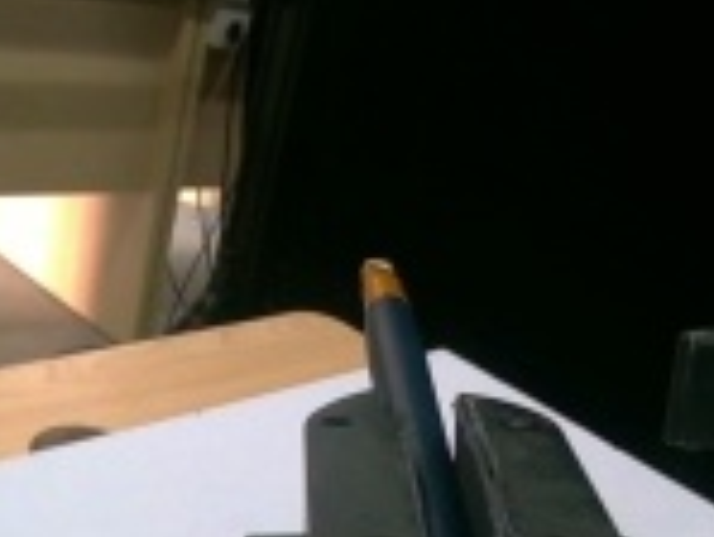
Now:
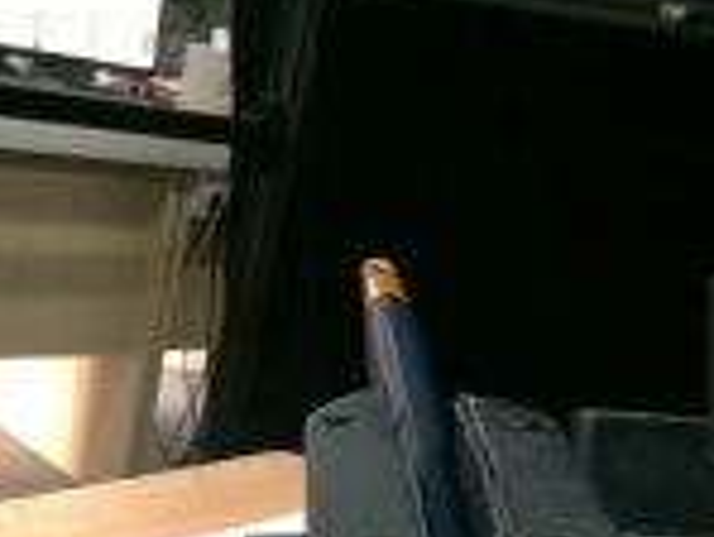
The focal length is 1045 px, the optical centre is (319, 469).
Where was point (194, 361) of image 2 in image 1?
[209, 200]
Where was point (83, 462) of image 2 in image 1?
[97, 302]
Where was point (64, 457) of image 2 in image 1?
[77, 297]
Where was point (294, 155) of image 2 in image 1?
out of view
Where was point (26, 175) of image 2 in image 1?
out of view
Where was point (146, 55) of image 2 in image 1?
out of view
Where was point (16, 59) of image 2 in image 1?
out of view
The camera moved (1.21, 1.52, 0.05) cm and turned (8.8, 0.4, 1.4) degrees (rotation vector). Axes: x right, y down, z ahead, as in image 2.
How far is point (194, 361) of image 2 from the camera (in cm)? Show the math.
Same point in image 1: (209, 200)
Lens distortion: small
With the camera's turn undone = (209, 200) rotated by (-8.8, -0.4, -1.4) degrees = (200, 368)
Disparity in y = 368 − 361 = 7 px, too small to triangulate
Depth ≈ 199.9 cm
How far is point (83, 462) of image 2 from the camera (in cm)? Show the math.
Same point in image 1: (97, 302)
Lens distortion: small
With the camera's turn undone = (97, 302) rotated by (-8.8, -0.4, -1.4) degrees = (90, 469)
Disparity in x = 90 − 83 = 7 px, too small to triangulate
Depth ≈ 211.7 cm
